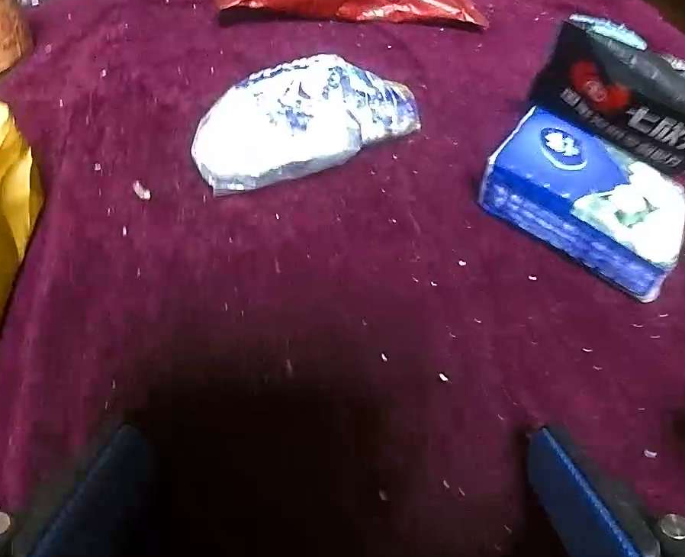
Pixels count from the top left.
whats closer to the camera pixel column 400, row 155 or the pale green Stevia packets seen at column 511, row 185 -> I'd need a view that shows the pale green Stevia packets, and this one doesn't.
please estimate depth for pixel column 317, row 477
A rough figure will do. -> about 109 mm
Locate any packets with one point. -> column 583, row 208
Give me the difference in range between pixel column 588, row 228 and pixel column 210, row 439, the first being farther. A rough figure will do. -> about 27 mm
